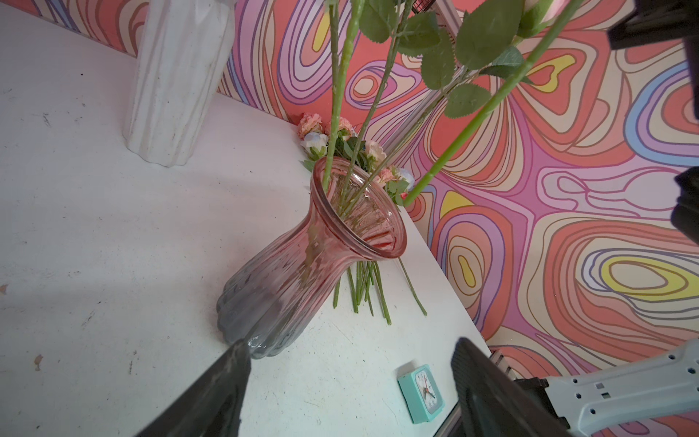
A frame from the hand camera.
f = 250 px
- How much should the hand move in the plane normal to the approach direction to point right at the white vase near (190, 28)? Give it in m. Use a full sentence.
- The in-plane displacement from the gripper axis to the white vase near (190, 28) amounts to 0.16 m to the left and 0.13 m up.
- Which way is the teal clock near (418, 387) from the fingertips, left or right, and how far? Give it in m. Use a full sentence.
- Centering the tool tip on the teal clock near (418, 387) calls for a sideways translation of 0.11 m to the right.
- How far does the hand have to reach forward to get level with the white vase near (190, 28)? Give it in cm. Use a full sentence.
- The axial distance from the jaws to the white vase near (190, 28) is 24 cm.
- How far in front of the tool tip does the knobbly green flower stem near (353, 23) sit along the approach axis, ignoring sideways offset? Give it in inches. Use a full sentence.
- Measured along the approach axis, the fingertips are short of the knobbly green flower stem near (353, 23) by 4 in.
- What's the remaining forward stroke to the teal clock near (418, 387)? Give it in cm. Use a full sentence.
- Moving straight along its axis, the tool tip reaches the level of the teal clock near (418, 387) after 17 cm.
